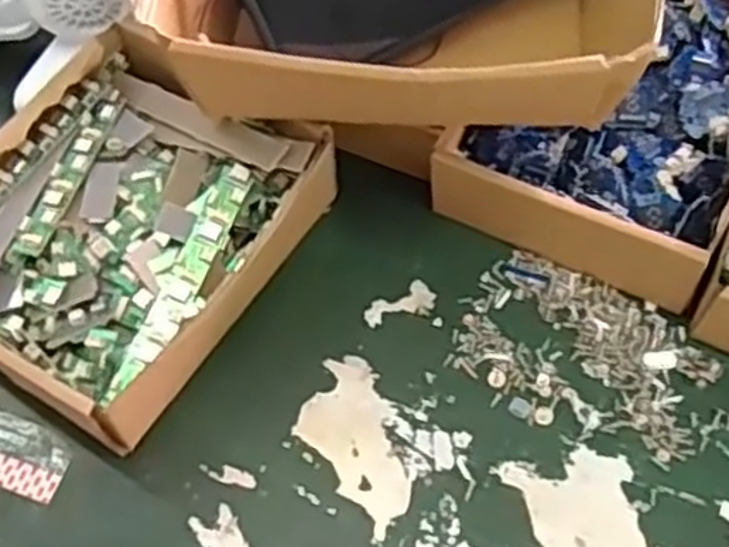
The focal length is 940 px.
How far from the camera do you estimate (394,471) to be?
15.94 inches

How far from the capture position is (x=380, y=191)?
18.57 inches

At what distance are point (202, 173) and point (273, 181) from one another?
33 millimetres

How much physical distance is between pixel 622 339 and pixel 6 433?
0.276 metres

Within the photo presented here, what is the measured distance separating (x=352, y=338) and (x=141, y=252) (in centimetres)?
10.2

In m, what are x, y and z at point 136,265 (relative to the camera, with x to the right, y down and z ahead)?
(-0.101, -0.004, 0.421)

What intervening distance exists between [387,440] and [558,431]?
0.243 feet

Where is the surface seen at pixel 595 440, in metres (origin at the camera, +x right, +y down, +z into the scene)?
(0.099, 0.071, 0.409)

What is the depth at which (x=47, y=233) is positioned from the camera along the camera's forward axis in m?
0.423

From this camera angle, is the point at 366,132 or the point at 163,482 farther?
the point at 366,132

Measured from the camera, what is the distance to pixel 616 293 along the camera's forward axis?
436mm

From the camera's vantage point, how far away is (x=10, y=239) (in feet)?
1.378

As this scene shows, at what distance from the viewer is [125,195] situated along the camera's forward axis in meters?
0.432

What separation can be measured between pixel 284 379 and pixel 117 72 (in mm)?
179

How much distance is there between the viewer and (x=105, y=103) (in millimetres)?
448

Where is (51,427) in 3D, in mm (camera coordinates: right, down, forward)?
(-138, 68, 423)

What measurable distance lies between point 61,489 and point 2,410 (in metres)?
0.049

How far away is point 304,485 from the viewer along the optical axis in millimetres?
404

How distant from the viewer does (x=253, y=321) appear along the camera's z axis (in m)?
0.441

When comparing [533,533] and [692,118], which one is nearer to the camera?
[533,533]
